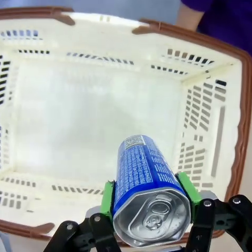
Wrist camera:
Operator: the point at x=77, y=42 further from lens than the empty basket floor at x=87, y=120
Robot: No.
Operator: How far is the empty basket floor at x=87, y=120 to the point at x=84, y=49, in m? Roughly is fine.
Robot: ~0.15 m.
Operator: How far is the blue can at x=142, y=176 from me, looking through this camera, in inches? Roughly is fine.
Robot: ~5 in.
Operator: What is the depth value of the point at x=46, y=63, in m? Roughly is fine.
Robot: ~0.36 m.
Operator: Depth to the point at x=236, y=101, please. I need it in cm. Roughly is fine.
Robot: ~22 cm.
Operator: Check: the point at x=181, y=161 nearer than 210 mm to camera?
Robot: No.
